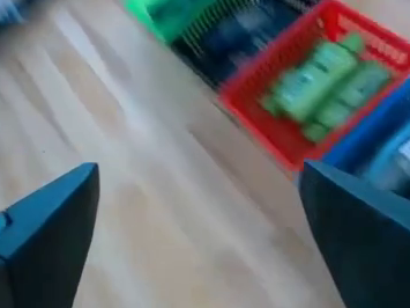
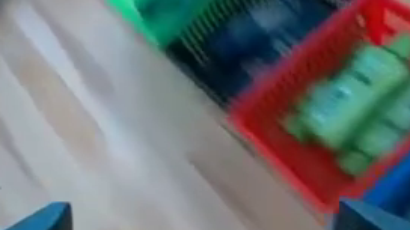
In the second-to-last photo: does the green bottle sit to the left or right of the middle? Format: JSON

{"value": "right"}

